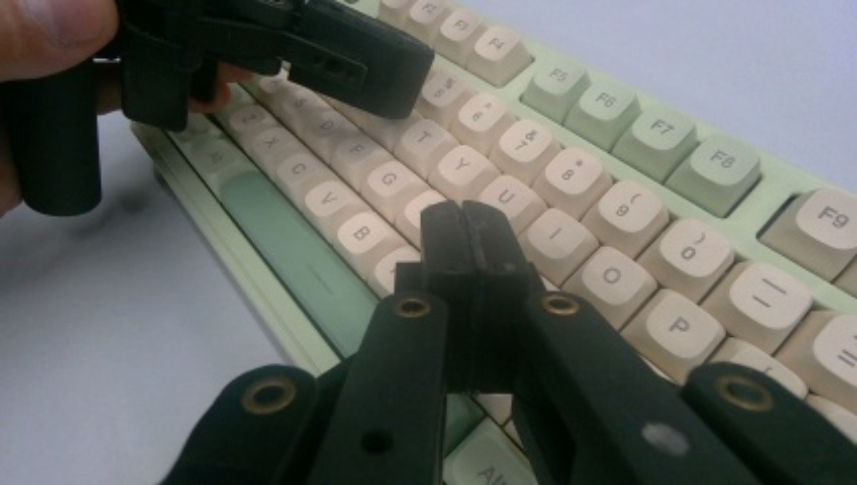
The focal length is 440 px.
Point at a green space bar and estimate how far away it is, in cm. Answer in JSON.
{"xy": [294, 251], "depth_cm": 13.6}
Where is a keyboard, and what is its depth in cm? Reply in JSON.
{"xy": [647, 142], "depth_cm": 12.7}
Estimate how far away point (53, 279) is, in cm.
17.7
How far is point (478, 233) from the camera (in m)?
0.086
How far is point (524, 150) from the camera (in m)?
0.136
